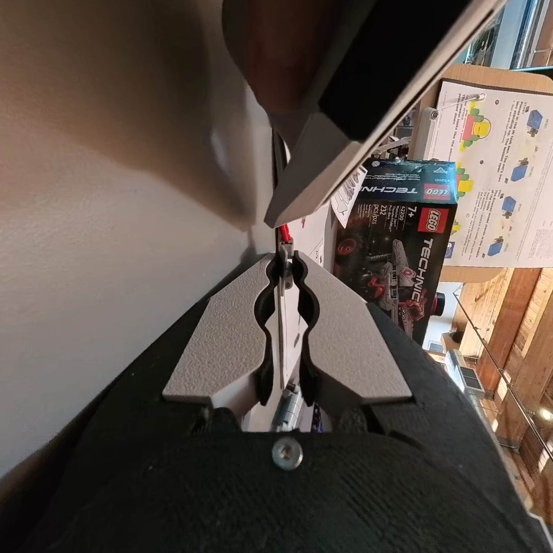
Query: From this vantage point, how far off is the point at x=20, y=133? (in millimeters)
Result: ~47 mm
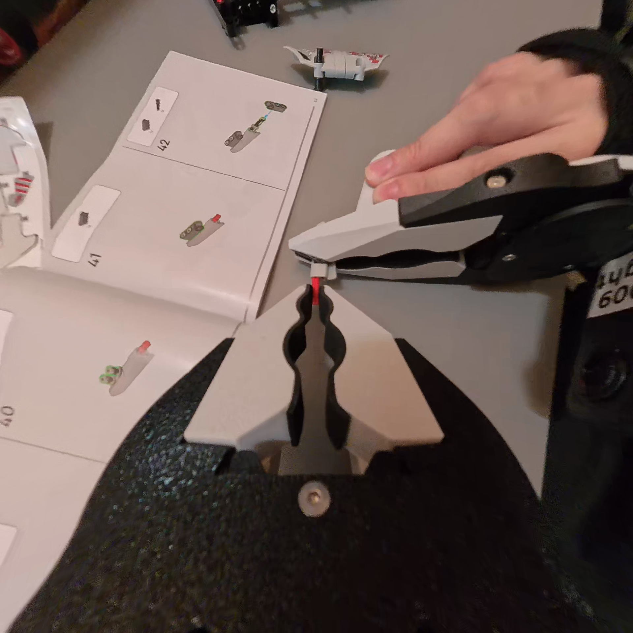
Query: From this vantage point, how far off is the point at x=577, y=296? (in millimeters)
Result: ~193 mm
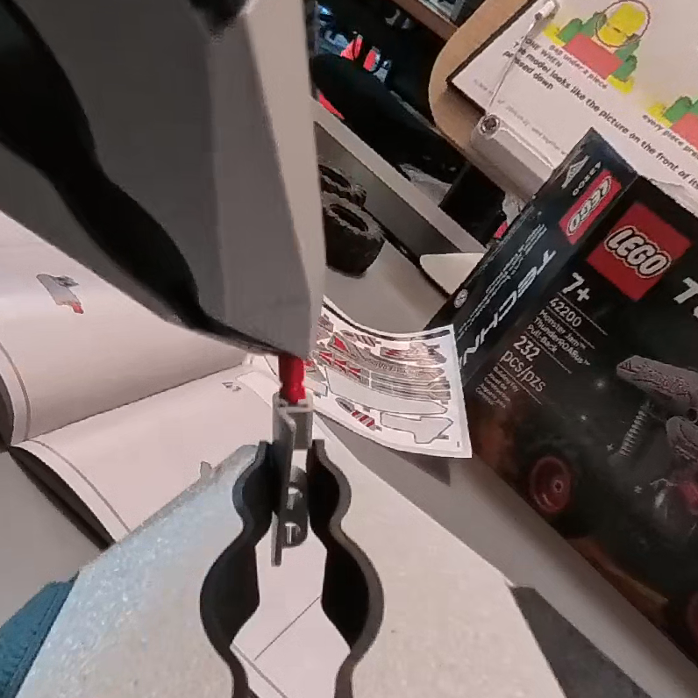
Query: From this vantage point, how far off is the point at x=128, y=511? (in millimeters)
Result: ~205 mm
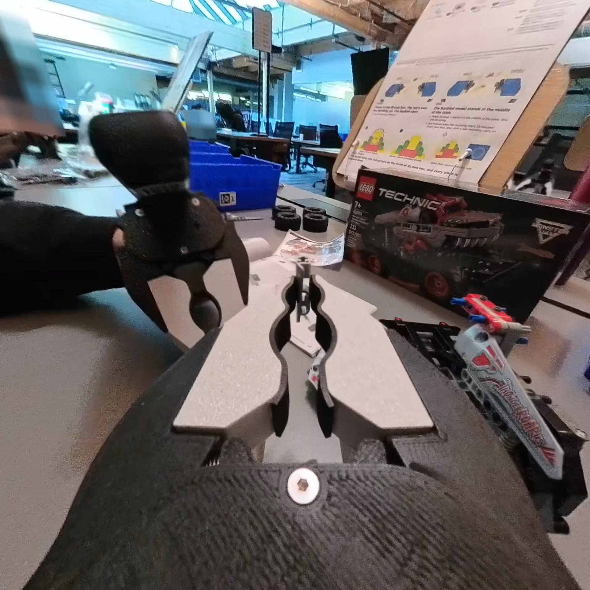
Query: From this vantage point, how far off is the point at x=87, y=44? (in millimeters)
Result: ~4729 mm
